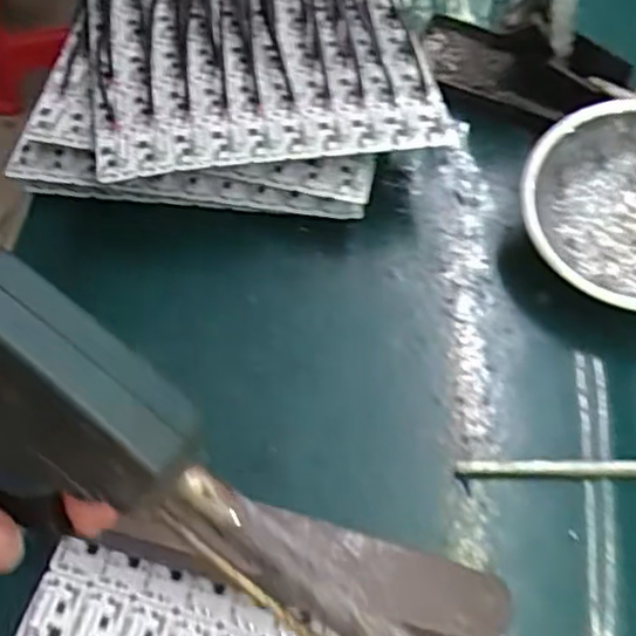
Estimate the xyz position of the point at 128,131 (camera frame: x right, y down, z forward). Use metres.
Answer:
(-0.102, -0.101, 0.400)

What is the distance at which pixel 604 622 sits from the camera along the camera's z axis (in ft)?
1.115

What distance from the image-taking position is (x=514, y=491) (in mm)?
365

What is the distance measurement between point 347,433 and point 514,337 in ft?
0.360

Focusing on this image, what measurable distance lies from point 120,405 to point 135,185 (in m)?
0.252

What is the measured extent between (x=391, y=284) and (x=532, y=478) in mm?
127

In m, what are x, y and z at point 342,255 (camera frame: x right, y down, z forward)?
(0.014, -0.036, 0.430)

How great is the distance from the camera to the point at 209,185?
0.424 metres

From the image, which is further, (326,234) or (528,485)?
(326,234)

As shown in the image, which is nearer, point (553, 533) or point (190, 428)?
point (190, 428)

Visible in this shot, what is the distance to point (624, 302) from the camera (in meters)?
0.385

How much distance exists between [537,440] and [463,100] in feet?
0.774

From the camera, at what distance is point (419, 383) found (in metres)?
0.386

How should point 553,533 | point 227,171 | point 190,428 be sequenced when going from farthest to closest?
point 227,171 → point 553,533 → point 190,428

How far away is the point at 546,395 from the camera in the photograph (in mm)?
390

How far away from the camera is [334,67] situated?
0.436 meters

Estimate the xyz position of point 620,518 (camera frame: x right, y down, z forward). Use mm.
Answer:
(143, 94, 360)

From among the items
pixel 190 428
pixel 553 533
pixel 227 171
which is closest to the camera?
pixel 190 428

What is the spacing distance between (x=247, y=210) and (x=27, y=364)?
0.255 m

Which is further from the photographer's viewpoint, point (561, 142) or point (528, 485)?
point (561, 142)

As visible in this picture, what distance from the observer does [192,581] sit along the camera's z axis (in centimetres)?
33.8

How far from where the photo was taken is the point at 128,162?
38.3 centimetres

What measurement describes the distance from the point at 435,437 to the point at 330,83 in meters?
0.207
